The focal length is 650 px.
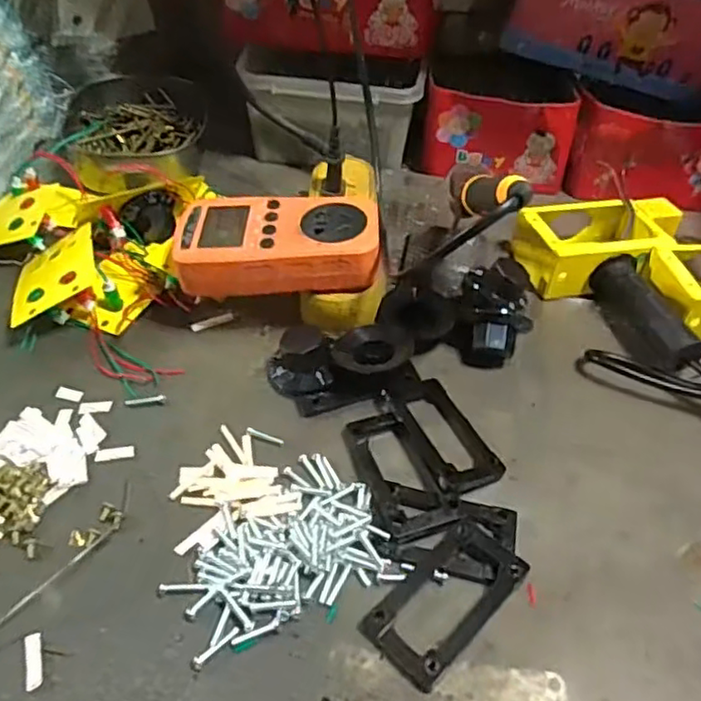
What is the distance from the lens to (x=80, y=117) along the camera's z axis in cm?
59.5

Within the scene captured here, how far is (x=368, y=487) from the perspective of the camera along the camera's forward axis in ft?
1.169

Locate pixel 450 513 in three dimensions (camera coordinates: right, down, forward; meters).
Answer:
(0.052, 0.084, 0.345)

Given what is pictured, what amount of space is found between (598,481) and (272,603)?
0.190m

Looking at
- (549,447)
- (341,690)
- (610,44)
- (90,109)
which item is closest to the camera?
(341,690)

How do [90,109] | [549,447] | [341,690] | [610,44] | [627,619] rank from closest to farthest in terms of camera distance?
[341,690] < [627,619] < [549,447] < [610,44] < [90,109]

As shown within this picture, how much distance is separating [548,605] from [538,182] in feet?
1.270

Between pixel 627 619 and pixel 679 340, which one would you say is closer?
pixel 627 619

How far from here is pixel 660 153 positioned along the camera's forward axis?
547mm

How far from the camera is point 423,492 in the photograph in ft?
1.162

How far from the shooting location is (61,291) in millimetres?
420

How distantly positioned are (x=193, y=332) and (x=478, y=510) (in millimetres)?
220

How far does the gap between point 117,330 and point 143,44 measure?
0.329 meters

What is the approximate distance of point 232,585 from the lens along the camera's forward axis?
0.317m

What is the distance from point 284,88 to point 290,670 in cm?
45.3

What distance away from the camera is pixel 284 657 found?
0.298 m

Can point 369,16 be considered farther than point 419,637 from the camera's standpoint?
Yes

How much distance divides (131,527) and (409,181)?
1.265 ft

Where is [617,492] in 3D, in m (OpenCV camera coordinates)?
(0.148, 0.078, 0.366)

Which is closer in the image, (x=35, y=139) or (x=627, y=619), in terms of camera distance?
(x=627, y=619)

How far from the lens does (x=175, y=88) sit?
0.647m

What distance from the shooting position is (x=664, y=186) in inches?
22.47

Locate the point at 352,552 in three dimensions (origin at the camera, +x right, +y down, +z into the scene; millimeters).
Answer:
(1, 99, 330)
